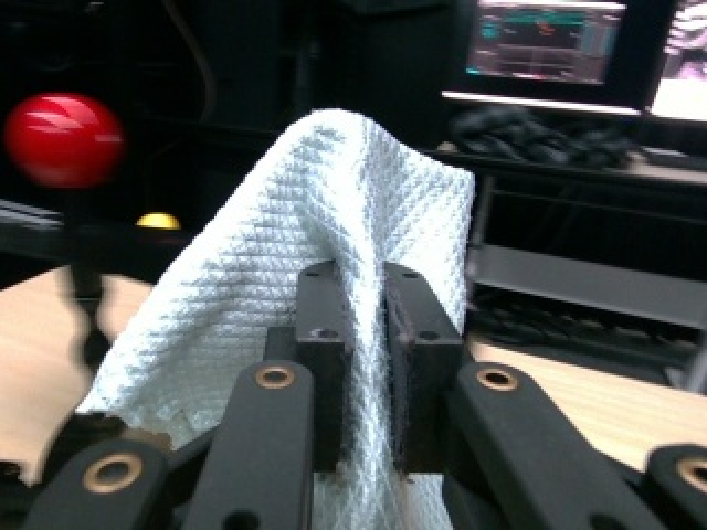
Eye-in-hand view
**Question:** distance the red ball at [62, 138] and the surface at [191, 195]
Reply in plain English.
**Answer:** The vector from the red ball at [62, 138] to the surface at [191, 195] has a length of 54.9 inches.

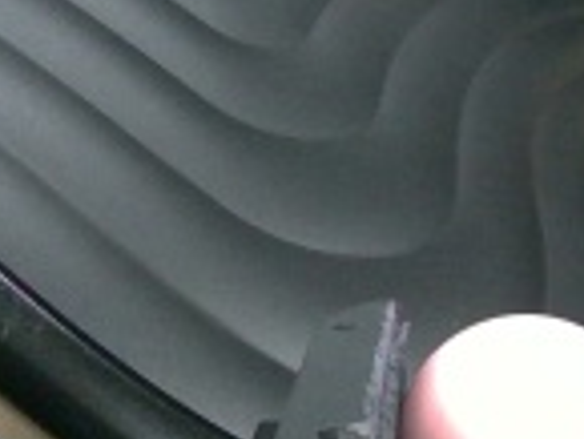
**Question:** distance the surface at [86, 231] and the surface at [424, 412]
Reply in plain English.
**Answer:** The vector from the surface at [86, 231] to the surface at [424, 412] has a length of 3.4 inches.

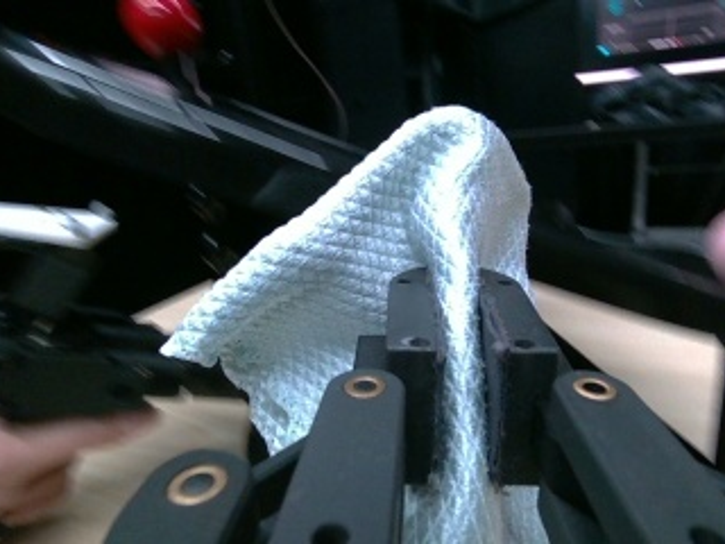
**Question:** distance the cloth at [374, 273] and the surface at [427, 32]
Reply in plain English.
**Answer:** The vector from the cloth at [374, 273] to the surface at [427, 32] has a length of 73.8 inches.

